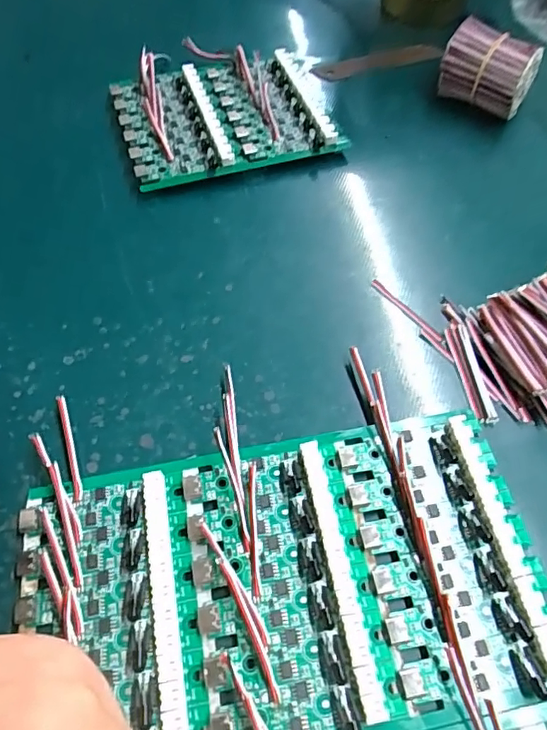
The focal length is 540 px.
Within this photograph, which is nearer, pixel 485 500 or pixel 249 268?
pixel 485 500

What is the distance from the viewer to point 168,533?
20.3 centimetres

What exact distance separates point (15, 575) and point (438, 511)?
0.530ft

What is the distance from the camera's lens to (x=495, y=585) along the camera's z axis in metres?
0.196

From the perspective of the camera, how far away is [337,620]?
0.618ft

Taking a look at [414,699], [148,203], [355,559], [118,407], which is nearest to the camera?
[414,699]

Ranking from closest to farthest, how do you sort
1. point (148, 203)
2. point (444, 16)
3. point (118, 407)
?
point (118, 407) → point (148, 203) → point (444, 16)

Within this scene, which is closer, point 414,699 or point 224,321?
point 414,699

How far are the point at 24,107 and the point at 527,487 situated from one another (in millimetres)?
381

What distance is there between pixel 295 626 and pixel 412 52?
14.96 inches

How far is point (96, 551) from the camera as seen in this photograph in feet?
0.668

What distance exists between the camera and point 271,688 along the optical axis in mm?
180

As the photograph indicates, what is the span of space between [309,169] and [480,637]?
0.831ft

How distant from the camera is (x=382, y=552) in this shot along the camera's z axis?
203 mm

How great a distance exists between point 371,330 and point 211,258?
0.088 m

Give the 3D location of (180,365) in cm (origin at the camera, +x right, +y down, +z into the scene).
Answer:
(-4.3, 0.0, 24.7)

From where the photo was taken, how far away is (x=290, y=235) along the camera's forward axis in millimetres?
292

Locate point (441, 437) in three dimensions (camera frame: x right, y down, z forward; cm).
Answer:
(7.0, 3.1, 22.6)

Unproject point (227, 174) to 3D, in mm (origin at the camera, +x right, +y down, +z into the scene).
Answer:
(-27, -110, 309)

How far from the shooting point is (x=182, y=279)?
27.1 cm

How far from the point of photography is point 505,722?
17.6 cm

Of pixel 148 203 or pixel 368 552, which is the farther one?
pixel 148 203

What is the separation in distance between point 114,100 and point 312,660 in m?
0.325
